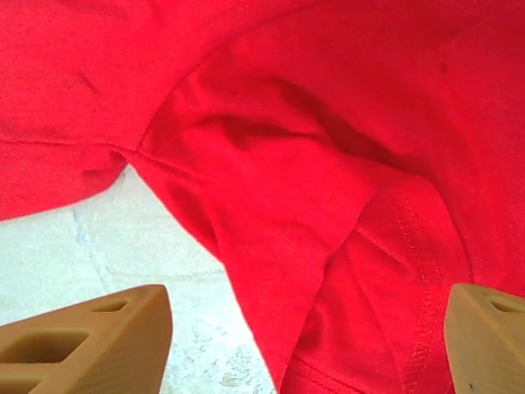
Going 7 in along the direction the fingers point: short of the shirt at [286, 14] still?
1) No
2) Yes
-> 1) No
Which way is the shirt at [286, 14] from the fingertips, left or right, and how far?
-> Left by 0.4 in
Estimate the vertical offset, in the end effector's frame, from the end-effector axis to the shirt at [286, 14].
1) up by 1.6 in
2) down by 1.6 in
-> 1) up by 1.6 in
